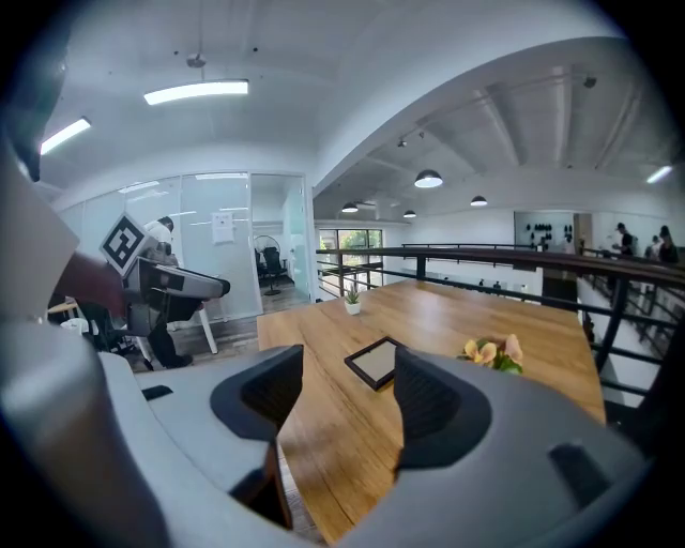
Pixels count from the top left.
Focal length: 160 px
**What depth does the camera see the spot at pixel (x=292, y=124) at?
A: 0.78m
B: 0.46m
C: 1.33m
D: 2.26m**
D: 2.26m

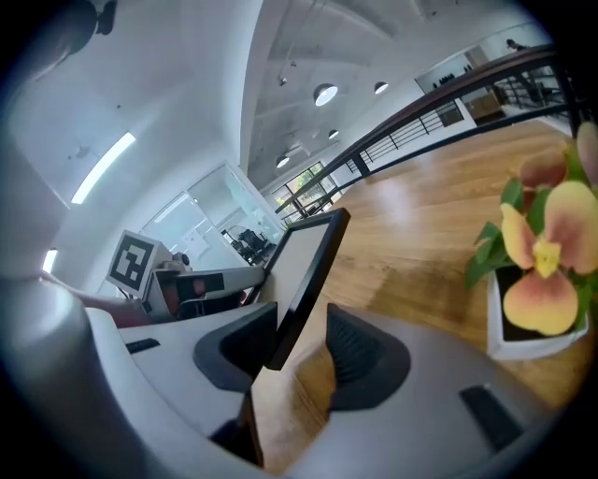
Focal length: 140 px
**What depth does the camera see the spot at pixel (x=391, y=191) at?
A: 0.29m
B: 0.58m
C: 0.21m
D: 0.41m**
D: 0.41m

